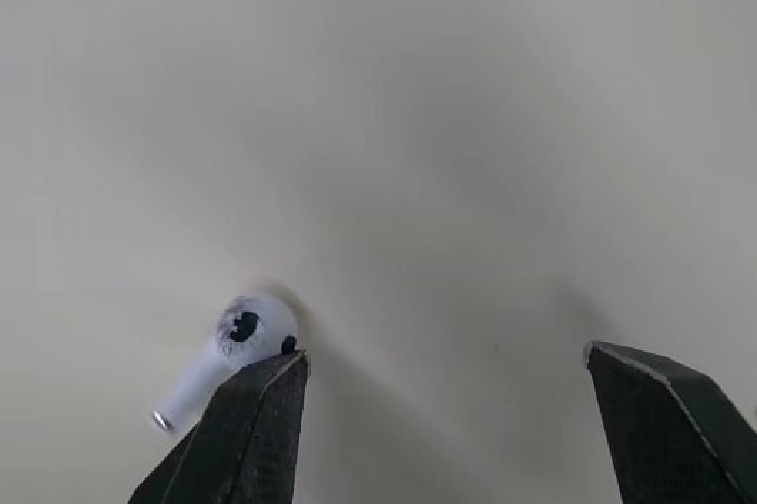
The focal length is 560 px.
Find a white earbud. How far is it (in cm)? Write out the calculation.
Location: (257, 328)
Edges: (173, 387), (288, 307)
Size in the image = √((288 - 173)² + (387 - 307)²) = 140 px
Real size ≈ 2.7 cm
Depth = focal length · real size / size in the image = 560 · 2.7 / 140 = 10.8 cm
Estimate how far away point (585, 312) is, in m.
0.117
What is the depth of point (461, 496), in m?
0.116
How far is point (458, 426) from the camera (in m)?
0.117
